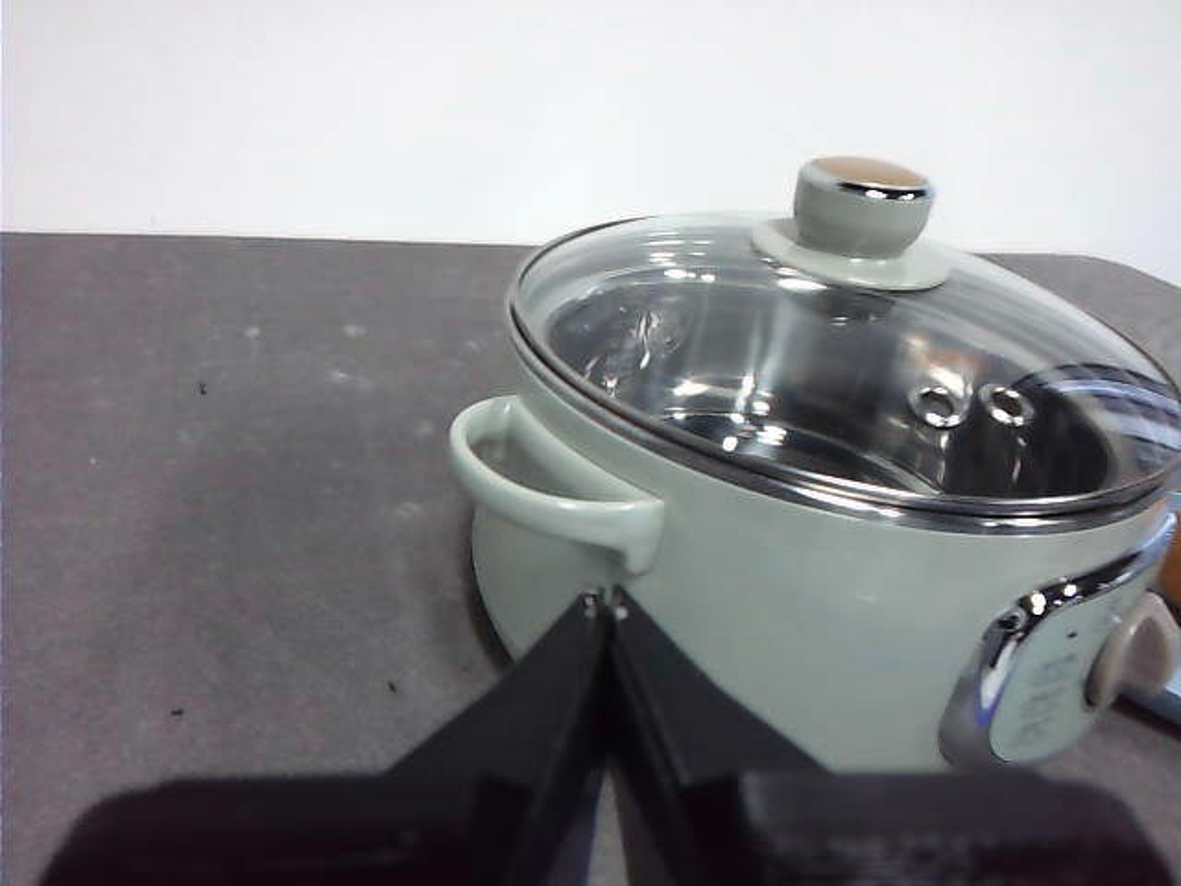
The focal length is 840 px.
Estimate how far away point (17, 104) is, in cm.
61.6
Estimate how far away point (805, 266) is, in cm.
29.2
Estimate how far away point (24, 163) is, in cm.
63.7
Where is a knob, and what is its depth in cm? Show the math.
Position in the image: (862, 207)
Endpoints: (796, 197), (927, 219)
Apparent size = √((927 − 796)² + (219 − 197)²) = 133 px
Physical size ≈ 4.3 cm
Distance from the camera = focal length × physical size ÷ apparent size = 840 × 4.3 ÷ 133 = 27.2 cm
